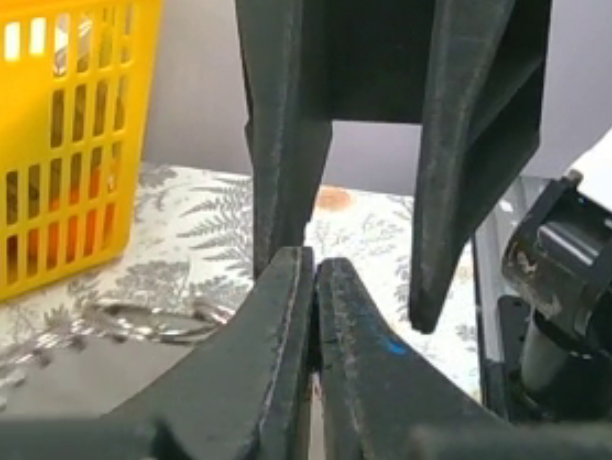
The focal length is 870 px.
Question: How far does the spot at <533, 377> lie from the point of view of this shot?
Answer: ~536mm

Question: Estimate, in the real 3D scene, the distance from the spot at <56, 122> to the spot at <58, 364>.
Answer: ~153mm

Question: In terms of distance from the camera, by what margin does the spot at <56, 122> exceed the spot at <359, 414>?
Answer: ~463mm

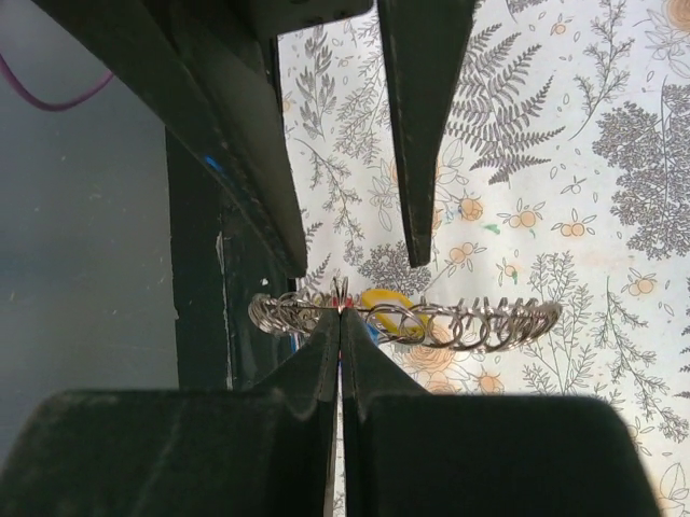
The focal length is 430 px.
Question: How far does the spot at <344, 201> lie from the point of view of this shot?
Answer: ~370mm

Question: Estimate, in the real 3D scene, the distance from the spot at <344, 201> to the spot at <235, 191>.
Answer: ~266mm

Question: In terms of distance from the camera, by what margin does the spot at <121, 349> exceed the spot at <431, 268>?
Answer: ~72mm

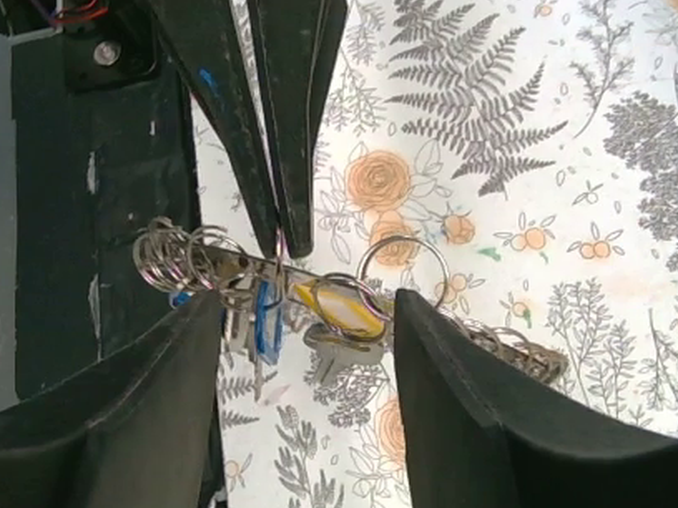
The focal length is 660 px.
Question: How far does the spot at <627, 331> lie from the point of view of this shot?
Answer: ~362mm

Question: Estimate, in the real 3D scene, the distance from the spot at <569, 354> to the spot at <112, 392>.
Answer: ~319mm

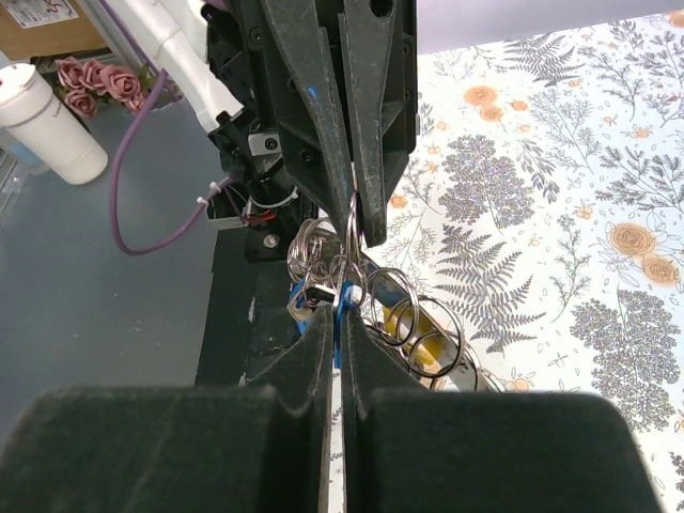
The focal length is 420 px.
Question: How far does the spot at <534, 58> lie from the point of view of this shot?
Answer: ~602mm

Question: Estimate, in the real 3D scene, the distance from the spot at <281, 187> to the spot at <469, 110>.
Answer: ~282mm

